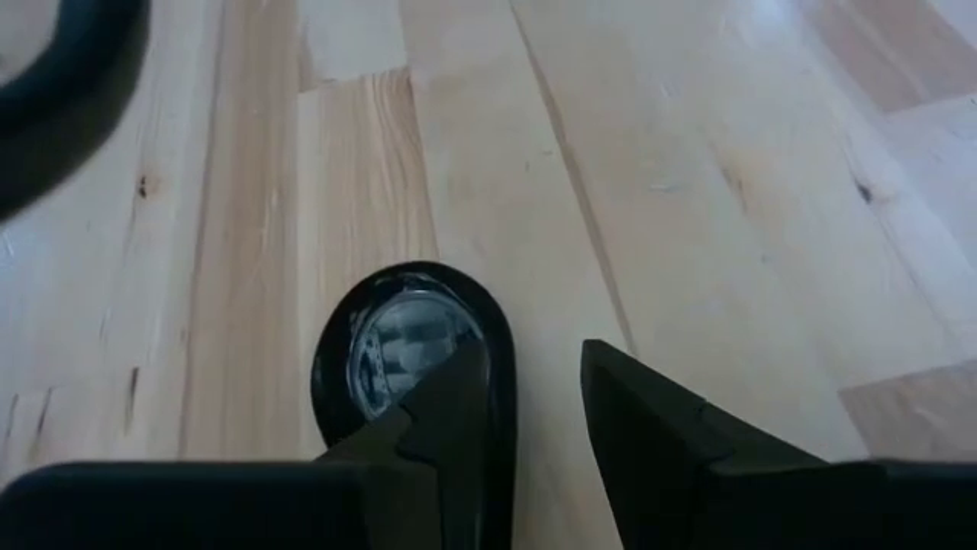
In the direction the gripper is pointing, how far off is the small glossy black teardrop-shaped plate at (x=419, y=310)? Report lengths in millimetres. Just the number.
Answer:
24
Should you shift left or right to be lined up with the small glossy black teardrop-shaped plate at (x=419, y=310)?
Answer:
left
